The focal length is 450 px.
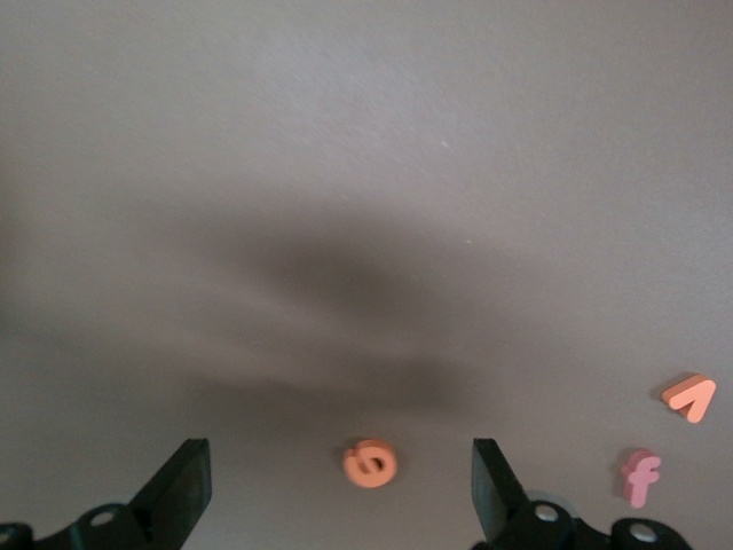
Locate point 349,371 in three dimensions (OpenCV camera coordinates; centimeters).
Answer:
(-1.0, 4.7, 22.9)

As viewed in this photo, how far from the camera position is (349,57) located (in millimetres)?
194

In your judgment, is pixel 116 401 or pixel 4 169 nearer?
pixel 4 169

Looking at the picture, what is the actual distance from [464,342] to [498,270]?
4.0 cm

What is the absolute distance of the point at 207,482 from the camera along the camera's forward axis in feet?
0.490

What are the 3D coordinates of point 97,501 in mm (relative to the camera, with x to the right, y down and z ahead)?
(-151, 123, 244)

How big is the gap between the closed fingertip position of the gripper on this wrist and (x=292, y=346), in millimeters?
73

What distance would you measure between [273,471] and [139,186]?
0.533ft

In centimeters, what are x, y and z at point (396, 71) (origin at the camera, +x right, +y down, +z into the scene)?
(1.2, -9.2, 19.5)

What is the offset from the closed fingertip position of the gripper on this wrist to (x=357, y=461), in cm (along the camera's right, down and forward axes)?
(0.4, 3.4, 7.1)

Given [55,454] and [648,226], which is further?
[55,454]

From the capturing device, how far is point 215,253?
0.213 m

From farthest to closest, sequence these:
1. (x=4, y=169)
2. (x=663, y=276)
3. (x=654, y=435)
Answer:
(x=654, y=435) → (x=663, y=276) → (x=4, y=169)

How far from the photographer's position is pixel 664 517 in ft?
0.845

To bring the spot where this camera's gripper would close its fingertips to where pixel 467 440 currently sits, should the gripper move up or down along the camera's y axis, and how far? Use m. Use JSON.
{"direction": "down", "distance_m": 0.025}

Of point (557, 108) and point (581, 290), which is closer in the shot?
point (557, 108)

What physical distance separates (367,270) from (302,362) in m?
0.058

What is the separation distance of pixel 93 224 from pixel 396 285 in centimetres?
14.7

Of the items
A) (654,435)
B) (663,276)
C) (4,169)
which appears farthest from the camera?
(654,435)

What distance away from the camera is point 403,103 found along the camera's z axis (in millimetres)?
199

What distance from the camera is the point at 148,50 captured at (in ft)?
0.625

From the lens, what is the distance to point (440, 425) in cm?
23.8

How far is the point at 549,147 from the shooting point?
8.07 inches

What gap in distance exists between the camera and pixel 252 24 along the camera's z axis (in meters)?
0.189

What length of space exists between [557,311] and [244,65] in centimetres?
18.8

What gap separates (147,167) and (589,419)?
0.259m

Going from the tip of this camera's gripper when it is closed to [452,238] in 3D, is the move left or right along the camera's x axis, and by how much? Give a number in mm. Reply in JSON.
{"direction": "right", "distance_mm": 50}
